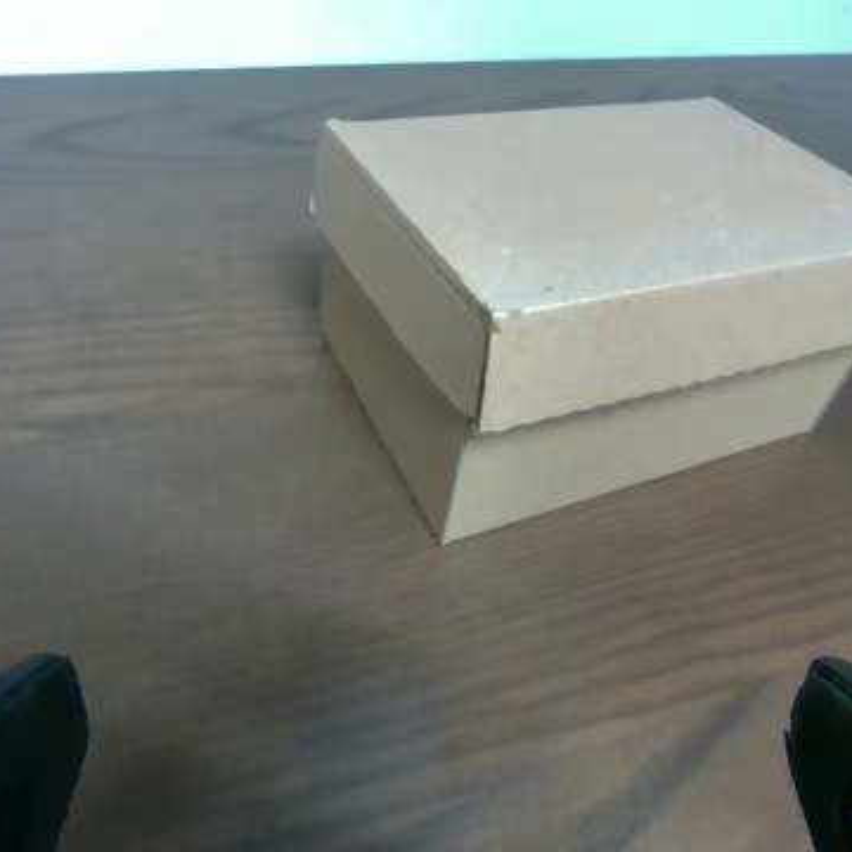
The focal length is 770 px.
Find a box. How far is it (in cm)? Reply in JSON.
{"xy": [618, 275], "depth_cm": 22.7}
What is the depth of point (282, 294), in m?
0.377
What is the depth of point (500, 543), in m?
0.284
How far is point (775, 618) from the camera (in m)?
0.275
